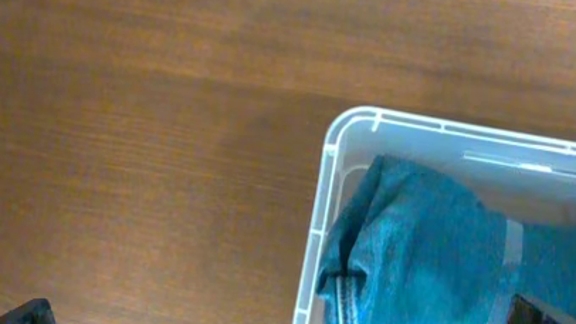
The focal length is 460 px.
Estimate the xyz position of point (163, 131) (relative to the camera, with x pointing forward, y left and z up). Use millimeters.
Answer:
(465, 125, 31)

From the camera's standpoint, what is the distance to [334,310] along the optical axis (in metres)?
0.290

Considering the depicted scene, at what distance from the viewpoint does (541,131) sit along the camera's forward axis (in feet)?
1.440

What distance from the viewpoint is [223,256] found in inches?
17.24

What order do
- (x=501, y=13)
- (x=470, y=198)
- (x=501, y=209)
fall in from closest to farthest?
(x=470, y=198)
(x=501, y=209)
(x=501, y=13)

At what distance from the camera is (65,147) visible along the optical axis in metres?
0.469

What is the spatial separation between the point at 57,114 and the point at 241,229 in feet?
0.754

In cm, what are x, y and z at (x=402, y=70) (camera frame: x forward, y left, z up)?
(45.8, -11.4, 9.1)

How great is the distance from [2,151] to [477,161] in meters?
0.457

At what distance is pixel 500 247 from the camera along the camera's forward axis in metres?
0.337

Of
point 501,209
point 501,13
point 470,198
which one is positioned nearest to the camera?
point 470,198

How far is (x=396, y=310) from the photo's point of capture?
302 mm

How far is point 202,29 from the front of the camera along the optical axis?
0.482 meters

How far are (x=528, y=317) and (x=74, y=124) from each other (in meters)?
0.474

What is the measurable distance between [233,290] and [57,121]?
0.253 metres

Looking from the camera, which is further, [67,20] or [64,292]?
[67,20]

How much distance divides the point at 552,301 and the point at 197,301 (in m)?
0.294

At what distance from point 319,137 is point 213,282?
0.563 feet

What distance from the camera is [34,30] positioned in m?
0.496

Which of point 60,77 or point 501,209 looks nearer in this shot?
point 501,209

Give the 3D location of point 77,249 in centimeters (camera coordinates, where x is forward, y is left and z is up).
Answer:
(44.9, 20.7, -8.6)

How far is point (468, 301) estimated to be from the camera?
32.0cm

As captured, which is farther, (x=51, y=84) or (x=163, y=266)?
(x=51, y=84)
